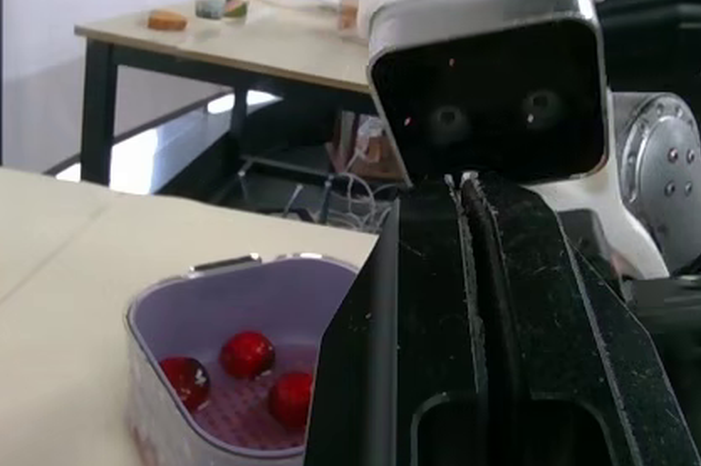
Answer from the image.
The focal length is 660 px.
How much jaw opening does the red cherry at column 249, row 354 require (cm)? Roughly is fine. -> About 3 cm across.
